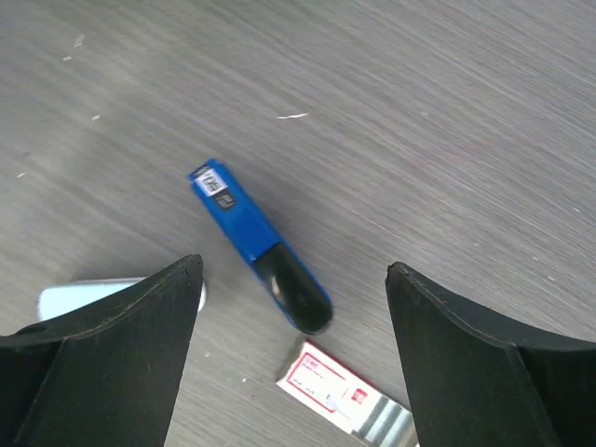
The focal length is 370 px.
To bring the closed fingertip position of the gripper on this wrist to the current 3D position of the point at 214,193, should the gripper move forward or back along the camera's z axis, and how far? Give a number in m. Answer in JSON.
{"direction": "forward", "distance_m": 0.104}

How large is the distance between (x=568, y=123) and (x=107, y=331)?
15.13 inches

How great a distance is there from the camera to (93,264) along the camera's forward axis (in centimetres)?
28.1

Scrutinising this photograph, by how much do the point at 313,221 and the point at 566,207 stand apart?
0.220 metres

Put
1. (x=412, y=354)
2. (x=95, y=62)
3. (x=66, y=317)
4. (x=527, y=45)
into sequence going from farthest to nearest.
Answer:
(x=527, y=45), (x=95, y=62), (x=412, y=354), (x=66, y=317)

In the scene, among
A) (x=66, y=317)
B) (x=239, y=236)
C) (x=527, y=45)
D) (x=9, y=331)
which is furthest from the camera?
(x=527, y=45)

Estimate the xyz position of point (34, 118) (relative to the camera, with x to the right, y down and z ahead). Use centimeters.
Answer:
(-21.1, -8.3, 28.8)

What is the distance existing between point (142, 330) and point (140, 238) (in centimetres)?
20.8

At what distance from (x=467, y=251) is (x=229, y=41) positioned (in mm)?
265

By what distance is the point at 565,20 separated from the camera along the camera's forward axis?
0.326m

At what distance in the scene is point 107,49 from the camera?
0.297 m

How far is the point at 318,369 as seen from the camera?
0.274 m

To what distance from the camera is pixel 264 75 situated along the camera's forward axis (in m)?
0.303

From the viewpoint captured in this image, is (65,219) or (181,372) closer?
(181,372)

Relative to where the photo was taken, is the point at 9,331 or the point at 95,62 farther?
the point at 95,62

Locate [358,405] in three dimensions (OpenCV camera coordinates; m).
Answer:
(0.045, 0.138, 0.273)

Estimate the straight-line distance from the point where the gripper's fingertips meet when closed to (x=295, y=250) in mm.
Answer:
143

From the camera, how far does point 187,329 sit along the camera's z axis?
13.5cm

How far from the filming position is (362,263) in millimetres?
295

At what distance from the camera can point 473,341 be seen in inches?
3.02

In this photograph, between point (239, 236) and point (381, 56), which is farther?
point (381, 56)

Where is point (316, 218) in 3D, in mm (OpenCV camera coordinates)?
(13, -4, 296)

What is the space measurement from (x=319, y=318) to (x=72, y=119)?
250mm

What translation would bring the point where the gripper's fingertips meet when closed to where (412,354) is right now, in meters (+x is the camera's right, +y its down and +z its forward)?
(0.039, 0.024, -0.032)

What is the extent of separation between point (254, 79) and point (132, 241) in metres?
0.164

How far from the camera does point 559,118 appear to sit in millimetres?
318

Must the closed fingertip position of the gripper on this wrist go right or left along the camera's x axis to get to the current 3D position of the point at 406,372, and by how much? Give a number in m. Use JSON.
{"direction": "right", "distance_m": 0.039}
